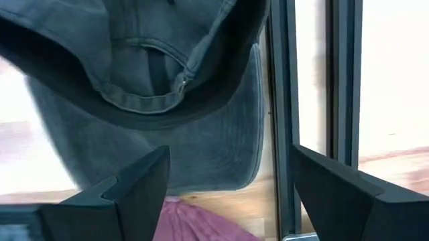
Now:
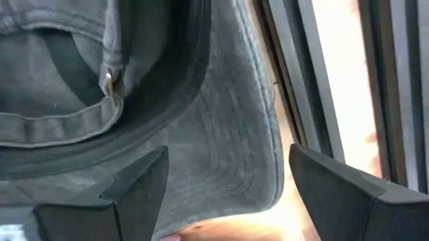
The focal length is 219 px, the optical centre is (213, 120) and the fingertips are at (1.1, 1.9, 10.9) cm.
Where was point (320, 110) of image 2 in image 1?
[290, 124]
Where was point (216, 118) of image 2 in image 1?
[231, 121]
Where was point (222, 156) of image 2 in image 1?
[227, 146]
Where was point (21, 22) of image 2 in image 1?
[141, 42]
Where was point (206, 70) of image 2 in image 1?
[233, 93]
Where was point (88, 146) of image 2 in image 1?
[152, 117]
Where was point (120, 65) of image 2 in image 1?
[192, 79]
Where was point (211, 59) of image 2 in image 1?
[239, 87]
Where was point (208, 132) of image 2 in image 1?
[224, 128]
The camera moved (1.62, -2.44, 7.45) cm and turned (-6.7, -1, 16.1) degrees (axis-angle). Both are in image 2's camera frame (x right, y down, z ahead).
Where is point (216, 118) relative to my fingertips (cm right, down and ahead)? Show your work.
Same point in image 1: (231, 121)
Lens distortion: small
Without the rotation = (231, 121) rotated by (6.7, 1, -16.1) degrees = (231, 90)
Shift in y = 90 − 118 = -28 px
Pixels from centre = 90 − 120 = -30 px
Depth = (focal length × move down − pixels from centre × move ahead) / shift = (219 × (-2.44) − (-30) × 7.45) / (-28) = (-534.36 − (-223.5)) / (-28) = -310.86 / (-28) = 11.1 cm
Right of the camera = (x − centre x) × depth / focal length = (216 − 213) × 11.1 / 219 = 0.2 cm
Down from the camera = (y − centre y) × depth / focal length = (118 − 120) × 11.1 / 219 = -0.1 cm
Offset = (right, down, depth) − fingertips = (0.2, -0.1, 11.1) − (1.1, 1.9, 10.9) = (-0.9, -2.0, 0.2) cm
Between the fingers? maybe
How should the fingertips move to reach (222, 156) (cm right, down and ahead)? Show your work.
Same point in image 1: (227, 146)
Lens distortion: small
Without the rotation = (227, 146) rotated by (6.7, 1, -16.1) degrees = (234, 115)
Shift in y = 115 − 156 = -41 px
Pixels from centre = 115 − 120 = -5 px
Depth = (focal length × move down − pixels from centre × move ahead) / shift = (219 × (-2.44) − (-5) × 7.45) / (-41) = (-534.36 − (-37.25)) / (-41) = -497.11 / (-41) = 12.1 cm
Right of the camera = (x − centre x) × depth / focal length = (222 − 213) × 12.1 / 219 = 0.5 cm
Down from the camera = (y − centre y) × depth / focal length = (156 − 120) × 12.1 / 219 = 2.0 cm
Offset = (right, down, depth) − fingertips = (0.5, 2.0, 12.1) − (1.1, 1.9, 10.9) = (-0.6, 0.1, 1.2) cm
Between the fingers? maybe
